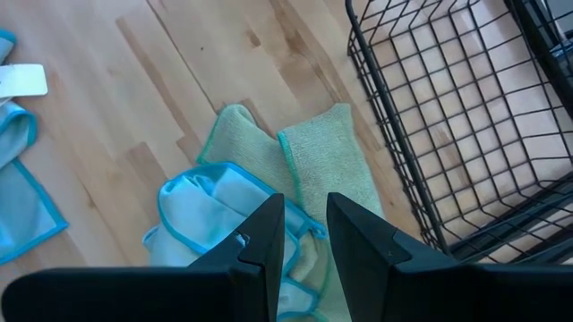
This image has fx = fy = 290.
<question>how far to the light blue towel at pixel column 32, row 222 from gripper tips in each direction
Report lengths in m.</question>
<answer>0.298 m to the left, then 0.126 m down, then 0.186 m forward</answer>
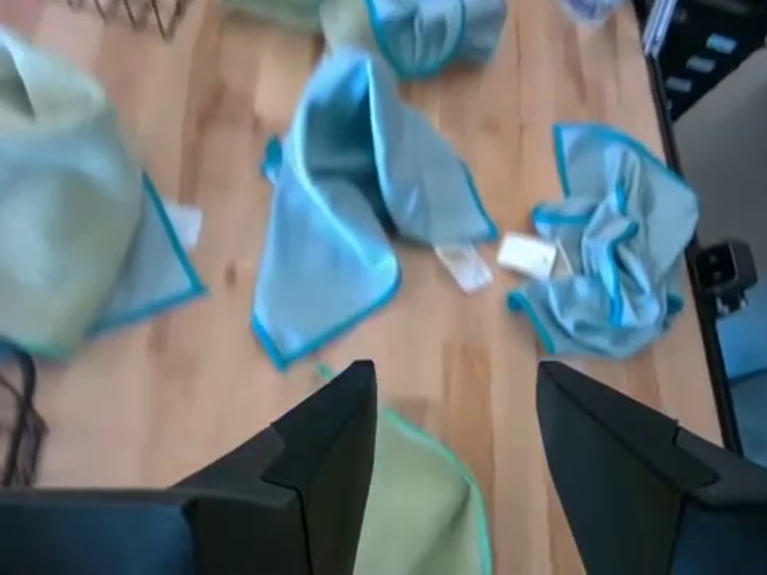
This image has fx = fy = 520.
<question>how far to the pale green microfiber towel at pixel column 18, row 168 from gripper tips in each direction
Report lengths in m.</question>
<answer>0.245 m to the left, then 0.021 m up, then 0.214 m forward</answer>
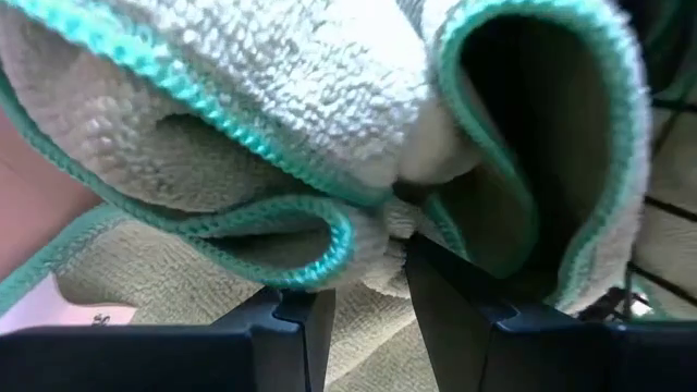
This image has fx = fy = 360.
<question>how far to the towel at pixel column 117, row 261 from gripper tips in each direction
Report lengths in m.</question>
<answer>0.089 m to the left, then 0.008 m down, then 0.009 m forward</answer>
